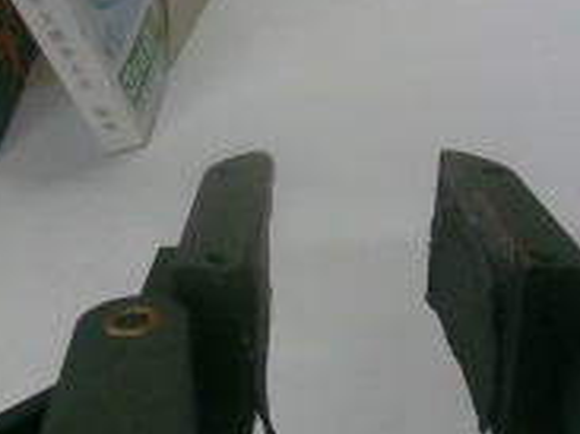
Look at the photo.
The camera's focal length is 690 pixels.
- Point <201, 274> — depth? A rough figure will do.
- Approximately 7 centimetres.
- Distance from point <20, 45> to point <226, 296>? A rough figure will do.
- It's about 26 centimetres.
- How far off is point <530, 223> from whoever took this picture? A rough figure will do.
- The camera is 8 centimetres from point <530, 223>.
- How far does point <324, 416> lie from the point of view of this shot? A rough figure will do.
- It's roughly 16 centimetres from the lens.
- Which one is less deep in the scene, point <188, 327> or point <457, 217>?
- Going with point <188, 327>.
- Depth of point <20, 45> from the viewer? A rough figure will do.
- Somewhere near 30 centimetres.
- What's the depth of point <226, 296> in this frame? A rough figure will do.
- Looks like 7 centimetres.
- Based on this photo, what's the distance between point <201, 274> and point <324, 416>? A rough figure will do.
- I get 9 centimetres.
